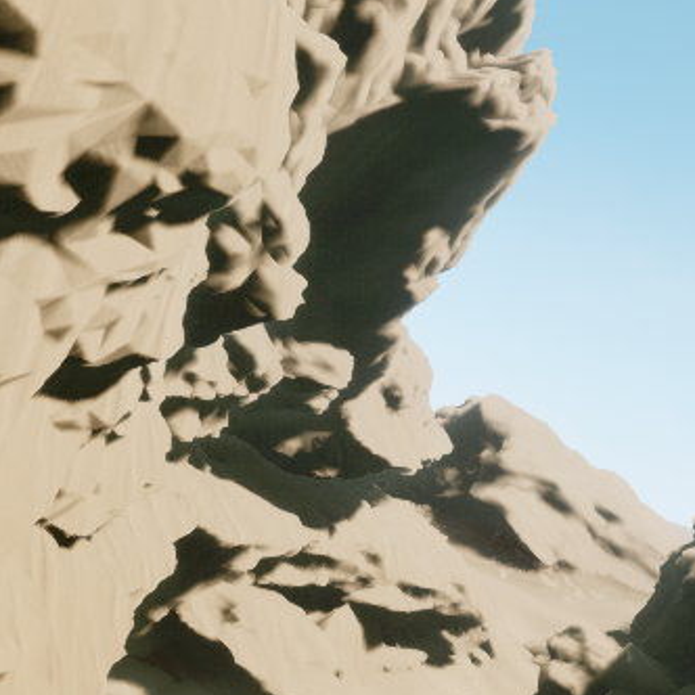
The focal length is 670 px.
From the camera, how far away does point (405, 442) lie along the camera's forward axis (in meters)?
52.8

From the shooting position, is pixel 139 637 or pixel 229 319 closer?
pixel 229 319

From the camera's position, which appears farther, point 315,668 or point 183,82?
point 315,668

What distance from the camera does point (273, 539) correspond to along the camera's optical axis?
132 ft

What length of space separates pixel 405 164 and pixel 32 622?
103 feet

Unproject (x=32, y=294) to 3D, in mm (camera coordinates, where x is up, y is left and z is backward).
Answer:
(894, 5000, -10453)

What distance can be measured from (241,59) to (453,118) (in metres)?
25.7

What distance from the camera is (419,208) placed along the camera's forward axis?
4082cm

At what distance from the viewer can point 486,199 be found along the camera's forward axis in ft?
148

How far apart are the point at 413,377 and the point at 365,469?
11.2 metres

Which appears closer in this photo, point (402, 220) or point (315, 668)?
point (315, 668)

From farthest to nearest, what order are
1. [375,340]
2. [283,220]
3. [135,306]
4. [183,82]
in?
1. [375,340]
2. [283,220]
3. [135,306]
4. [183,82]

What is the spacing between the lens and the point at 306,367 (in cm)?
4104

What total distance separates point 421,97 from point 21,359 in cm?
2975

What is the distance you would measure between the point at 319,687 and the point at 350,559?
14.4 meters

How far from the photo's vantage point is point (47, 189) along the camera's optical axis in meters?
9.72

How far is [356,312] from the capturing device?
44777mm

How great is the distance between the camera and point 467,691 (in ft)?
175

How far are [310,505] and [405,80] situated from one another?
97.8ft

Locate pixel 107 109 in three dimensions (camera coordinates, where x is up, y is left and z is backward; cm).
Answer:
(372, 373, -994)

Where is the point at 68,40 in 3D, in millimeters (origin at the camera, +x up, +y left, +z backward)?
(4398, 3996, -8994)

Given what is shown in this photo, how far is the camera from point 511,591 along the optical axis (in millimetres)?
82648

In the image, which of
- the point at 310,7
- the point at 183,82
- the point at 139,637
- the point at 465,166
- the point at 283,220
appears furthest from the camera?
the point at 465,166
